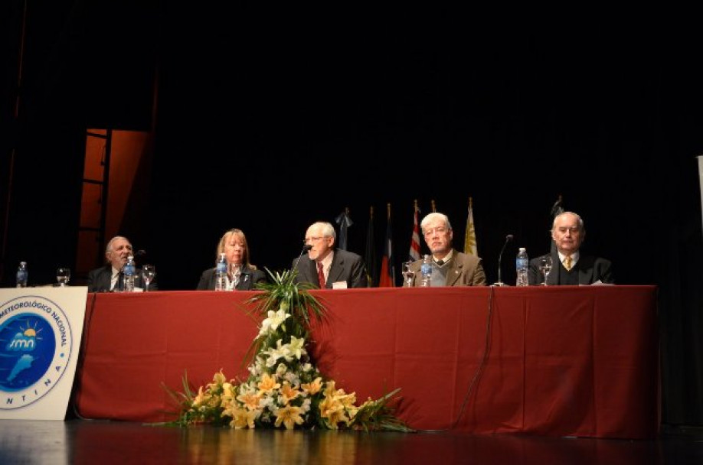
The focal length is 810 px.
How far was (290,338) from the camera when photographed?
392 cm

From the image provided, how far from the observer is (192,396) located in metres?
4.03

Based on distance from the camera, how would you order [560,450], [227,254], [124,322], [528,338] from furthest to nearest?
[227,254] > [124,322] > [528,338] > [560,450]

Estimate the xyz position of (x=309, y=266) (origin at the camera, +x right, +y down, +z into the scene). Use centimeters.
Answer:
(-27, 22, 515)

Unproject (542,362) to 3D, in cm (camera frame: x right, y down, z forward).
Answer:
(85, 58, 360)

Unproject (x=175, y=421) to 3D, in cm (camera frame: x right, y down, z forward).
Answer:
(-86, 92, 394)

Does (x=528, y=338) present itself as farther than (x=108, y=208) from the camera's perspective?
No

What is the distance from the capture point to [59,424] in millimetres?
3941

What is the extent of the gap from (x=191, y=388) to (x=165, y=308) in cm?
44

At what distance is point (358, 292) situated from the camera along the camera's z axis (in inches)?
154

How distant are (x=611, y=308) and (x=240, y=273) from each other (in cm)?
224

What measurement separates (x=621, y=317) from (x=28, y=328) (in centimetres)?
302

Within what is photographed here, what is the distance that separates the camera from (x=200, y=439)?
325 cm

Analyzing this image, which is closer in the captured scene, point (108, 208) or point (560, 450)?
point (560, 450)

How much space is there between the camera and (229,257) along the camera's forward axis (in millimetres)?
5133

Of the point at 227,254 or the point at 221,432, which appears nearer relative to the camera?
the point at 221,432

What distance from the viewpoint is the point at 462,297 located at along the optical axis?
3.75 meters

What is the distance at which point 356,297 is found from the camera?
154 inches

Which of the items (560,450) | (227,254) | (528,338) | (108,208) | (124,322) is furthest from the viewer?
(108,208)

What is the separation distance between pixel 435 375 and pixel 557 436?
601 millimetres

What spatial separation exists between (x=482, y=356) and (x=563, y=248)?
1193 mm

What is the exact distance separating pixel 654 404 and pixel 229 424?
1940 millimetres

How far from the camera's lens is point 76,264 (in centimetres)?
813
